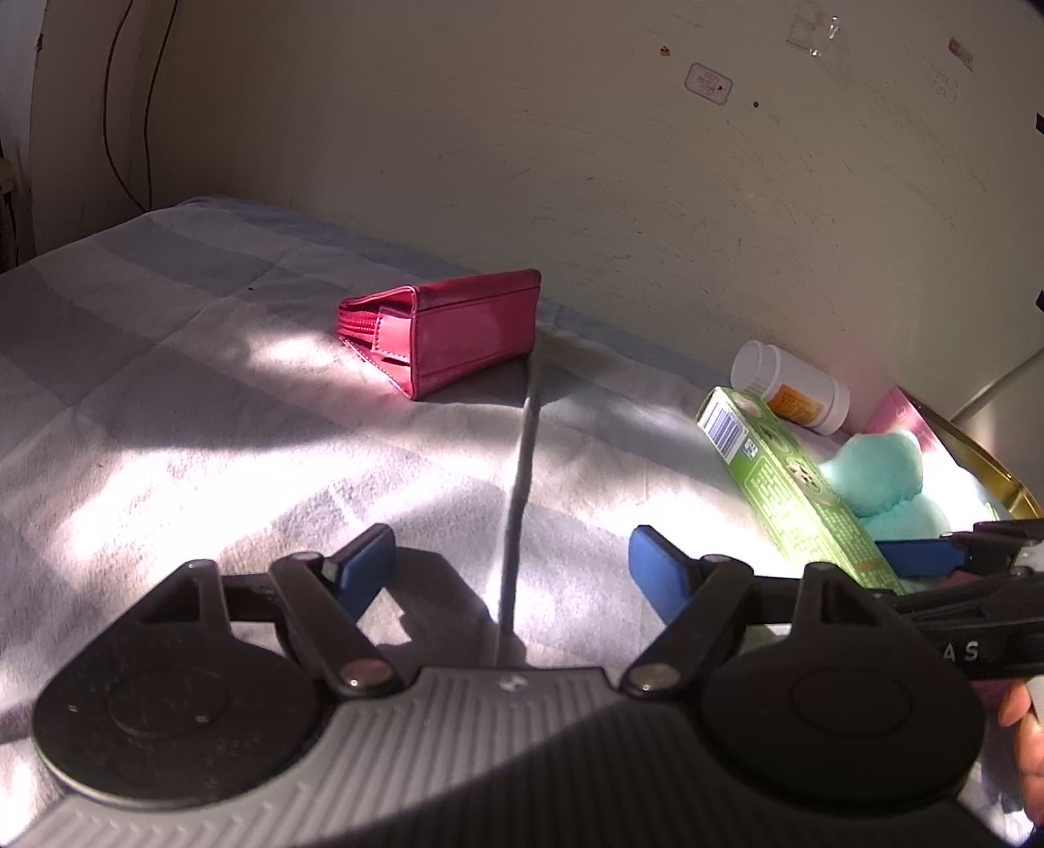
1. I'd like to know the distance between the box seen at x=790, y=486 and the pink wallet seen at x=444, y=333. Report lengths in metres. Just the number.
0.190
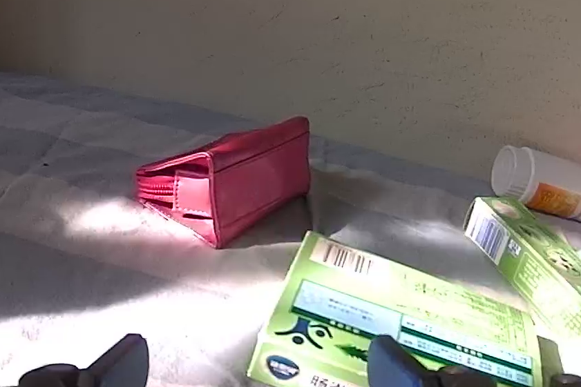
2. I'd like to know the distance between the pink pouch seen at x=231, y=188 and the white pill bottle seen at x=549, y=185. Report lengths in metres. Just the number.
0.280
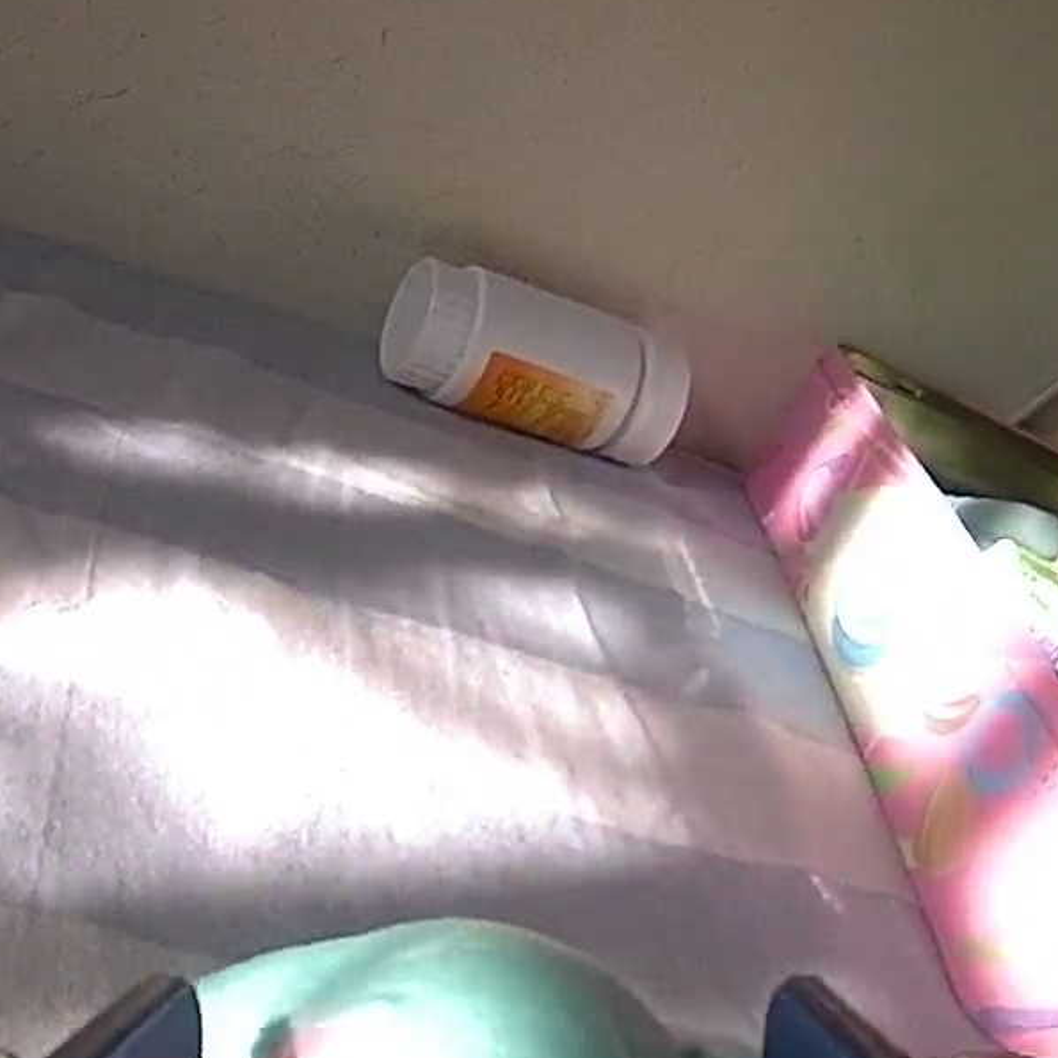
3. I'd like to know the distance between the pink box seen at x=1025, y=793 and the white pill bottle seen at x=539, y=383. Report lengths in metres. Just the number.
0.220
